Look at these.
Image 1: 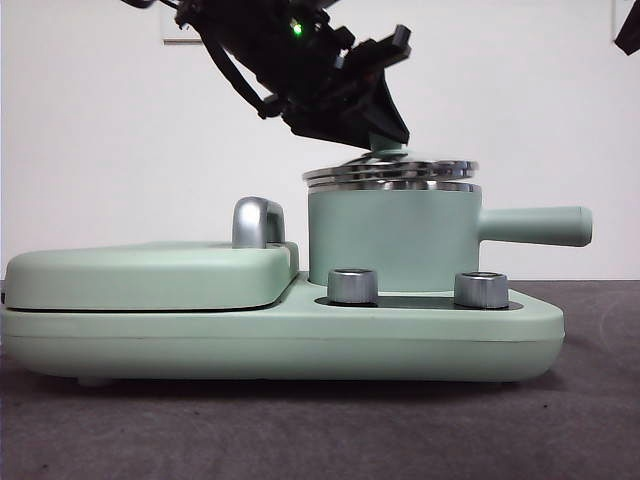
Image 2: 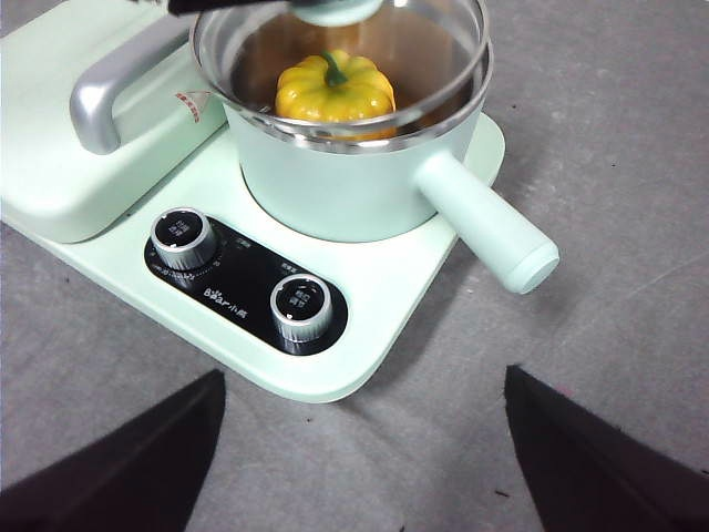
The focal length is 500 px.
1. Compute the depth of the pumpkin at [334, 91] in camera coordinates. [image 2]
12.4in
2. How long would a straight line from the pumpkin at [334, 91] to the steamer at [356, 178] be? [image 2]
3.3in
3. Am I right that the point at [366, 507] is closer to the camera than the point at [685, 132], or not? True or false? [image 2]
true
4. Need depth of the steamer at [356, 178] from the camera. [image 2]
10.4in
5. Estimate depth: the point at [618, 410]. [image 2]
12.6in
